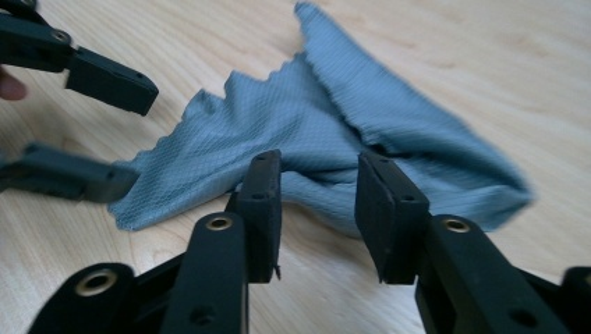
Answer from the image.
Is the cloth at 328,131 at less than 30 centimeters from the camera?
Yes.
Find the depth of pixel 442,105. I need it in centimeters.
Around 20.0 centimeters.
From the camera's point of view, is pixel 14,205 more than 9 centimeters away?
Yes.
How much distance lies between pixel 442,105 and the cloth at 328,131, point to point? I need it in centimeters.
Around 9.8 centimeters.
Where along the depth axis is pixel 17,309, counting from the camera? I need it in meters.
Around 0.131 meters.
